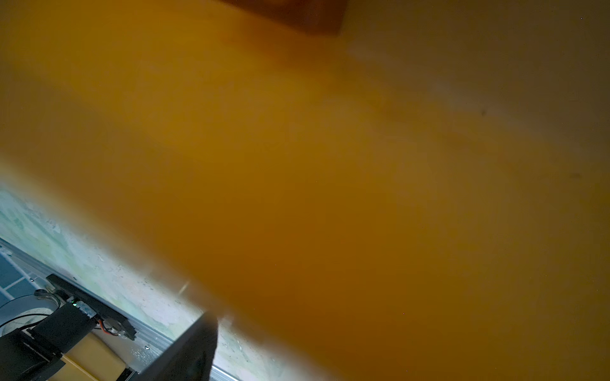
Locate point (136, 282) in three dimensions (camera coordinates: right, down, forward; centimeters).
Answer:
(-20.0, 9.0, 24.6)

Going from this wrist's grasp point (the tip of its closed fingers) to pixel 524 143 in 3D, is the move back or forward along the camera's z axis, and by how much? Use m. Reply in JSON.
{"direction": "back", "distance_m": 0.037}

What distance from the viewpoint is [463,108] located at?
5.8cm

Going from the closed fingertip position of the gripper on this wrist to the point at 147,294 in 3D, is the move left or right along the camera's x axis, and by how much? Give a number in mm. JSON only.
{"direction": "left", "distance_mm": 193}

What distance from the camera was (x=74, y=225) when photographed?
0.740ft

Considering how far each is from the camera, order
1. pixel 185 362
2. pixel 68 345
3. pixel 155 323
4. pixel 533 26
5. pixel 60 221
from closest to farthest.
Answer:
pixel 533 26 < pixel 185 362 < pixel 60 221 < pixel 155 323 < pixel 68 345

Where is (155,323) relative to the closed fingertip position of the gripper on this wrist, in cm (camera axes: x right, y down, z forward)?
(-22.4, 11.7, 21.5)

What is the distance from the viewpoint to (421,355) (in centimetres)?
8.3

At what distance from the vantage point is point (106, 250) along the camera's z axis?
22.9 cm

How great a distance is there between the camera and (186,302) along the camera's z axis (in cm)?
21.7

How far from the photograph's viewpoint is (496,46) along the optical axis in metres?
0.049

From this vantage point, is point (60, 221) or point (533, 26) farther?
point (60, 221)

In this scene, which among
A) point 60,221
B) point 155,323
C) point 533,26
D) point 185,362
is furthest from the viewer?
point 155,323

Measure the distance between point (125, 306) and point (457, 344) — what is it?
42.5 centimetres

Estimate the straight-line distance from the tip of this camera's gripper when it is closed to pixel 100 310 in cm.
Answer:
45.9

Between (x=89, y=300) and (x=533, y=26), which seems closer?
(x=533, y=26)

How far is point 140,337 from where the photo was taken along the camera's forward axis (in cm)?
39.2

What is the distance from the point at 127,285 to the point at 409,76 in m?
0.352

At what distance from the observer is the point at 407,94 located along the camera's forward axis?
0.061m

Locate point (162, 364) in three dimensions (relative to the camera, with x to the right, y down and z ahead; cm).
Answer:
(-4.6, 4.8, 6.6)

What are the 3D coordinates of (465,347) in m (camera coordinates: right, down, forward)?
(0.074, 0.066, 0.102)

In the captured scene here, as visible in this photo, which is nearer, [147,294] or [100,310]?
[147,294]

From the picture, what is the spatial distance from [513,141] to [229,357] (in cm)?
31.0

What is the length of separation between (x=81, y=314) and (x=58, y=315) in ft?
0.087

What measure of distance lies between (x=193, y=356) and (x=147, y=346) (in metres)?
0.472

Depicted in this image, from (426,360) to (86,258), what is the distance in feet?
1.245

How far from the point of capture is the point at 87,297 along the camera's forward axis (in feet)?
1.180
